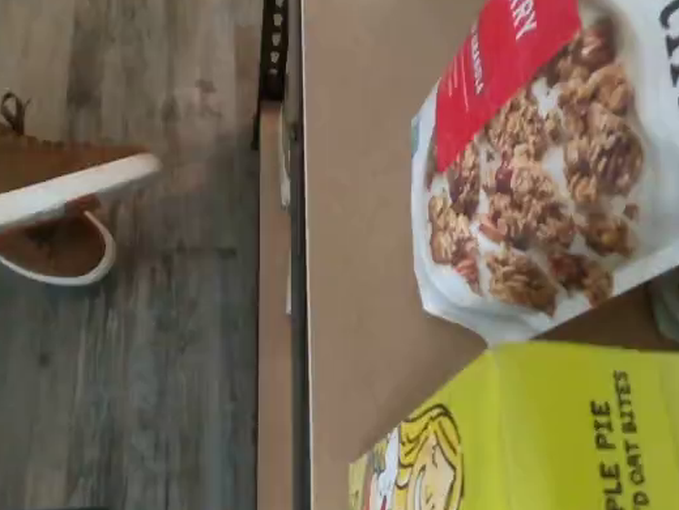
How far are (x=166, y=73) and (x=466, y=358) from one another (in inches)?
40.77

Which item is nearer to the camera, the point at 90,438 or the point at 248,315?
the point at 90,438

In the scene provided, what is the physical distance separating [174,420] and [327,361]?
2.483ft

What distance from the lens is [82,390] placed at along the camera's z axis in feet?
3.35

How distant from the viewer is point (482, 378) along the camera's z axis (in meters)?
0.16

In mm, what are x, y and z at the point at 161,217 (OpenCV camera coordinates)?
(-257, -53, 1140)

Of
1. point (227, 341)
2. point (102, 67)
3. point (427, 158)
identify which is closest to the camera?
point (427, 158)

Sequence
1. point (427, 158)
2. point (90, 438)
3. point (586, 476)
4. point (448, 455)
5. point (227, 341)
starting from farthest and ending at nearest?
1. point (227, 341)
2. point (90, 438)
3. point (427, 158)
4. point (448, 455)
5. point (586, 476)

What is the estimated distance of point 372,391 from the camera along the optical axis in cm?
30.9

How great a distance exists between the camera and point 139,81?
1.24 meters

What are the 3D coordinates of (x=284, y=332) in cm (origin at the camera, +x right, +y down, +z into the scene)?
(-7.2, 10.0, 101.4)

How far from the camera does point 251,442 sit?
3.350 feet

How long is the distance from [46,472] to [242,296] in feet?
1.09

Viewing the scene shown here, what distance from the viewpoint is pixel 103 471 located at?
982 mm

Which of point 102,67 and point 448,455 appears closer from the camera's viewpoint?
point 448,455

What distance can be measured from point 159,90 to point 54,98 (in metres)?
0.15

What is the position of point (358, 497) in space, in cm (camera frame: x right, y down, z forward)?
(0.7, 8.4, 27.2)

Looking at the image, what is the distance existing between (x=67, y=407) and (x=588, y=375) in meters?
0.95

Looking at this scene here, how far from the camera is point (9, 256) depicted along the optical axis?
1.02 meters

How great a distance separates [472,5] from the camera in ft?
1.31

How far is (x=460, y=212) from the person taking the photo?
0.936ft

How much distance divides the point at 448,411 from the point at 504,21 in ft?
0.48

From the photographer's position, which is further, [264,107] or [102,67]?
[102,67]
